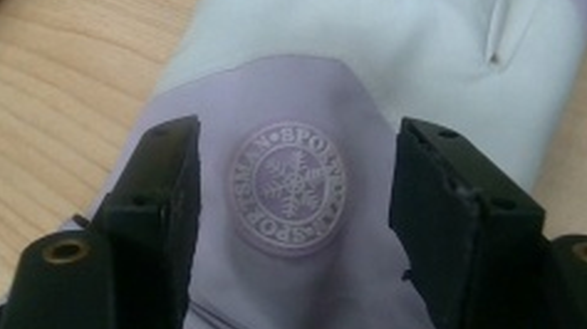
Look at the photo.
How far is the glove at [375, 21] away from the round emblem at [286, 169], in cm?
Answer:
The distance is about 5.6 centimetres.
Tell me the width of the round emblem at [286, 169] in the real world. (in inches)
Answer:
My estimate is 1.2 inches.
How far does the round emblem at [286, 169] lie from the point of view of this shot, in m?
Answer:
I'd estimate 0.141 metres.
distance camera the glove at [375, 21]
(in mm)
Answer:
The depth is 161 millimetres.
